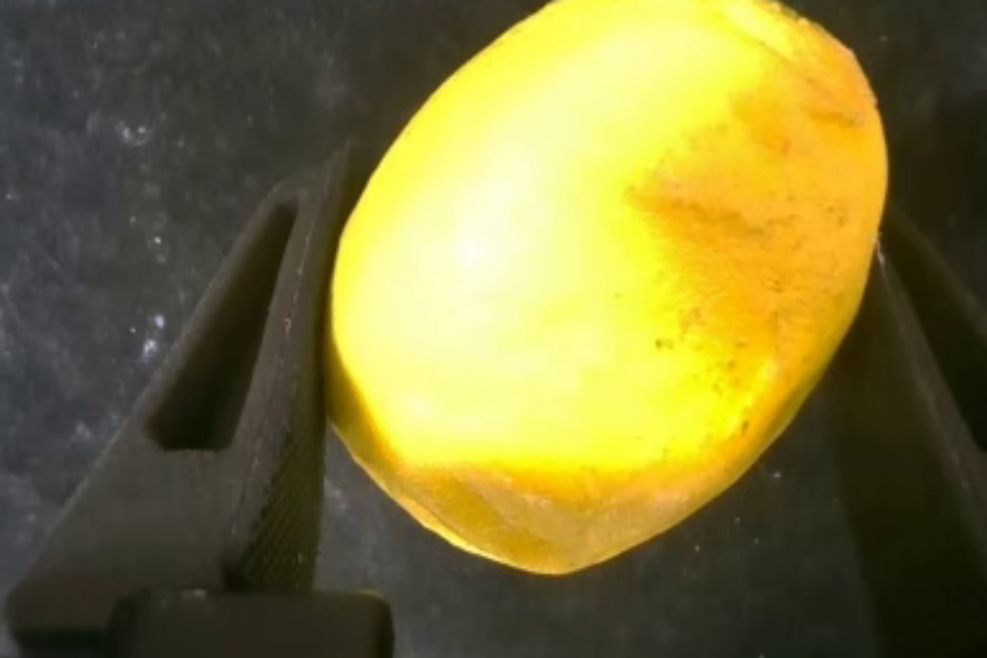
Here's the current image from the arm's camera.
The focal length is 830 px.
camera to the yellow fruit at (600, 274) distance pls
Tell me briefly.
The yellow fruit at (600, 274) appears at a camera distance of 8.0 cm.
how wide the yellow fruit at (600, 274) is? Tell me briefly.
Measured across, the yellow fruit at (600, 274) comes to 5.3 cm.
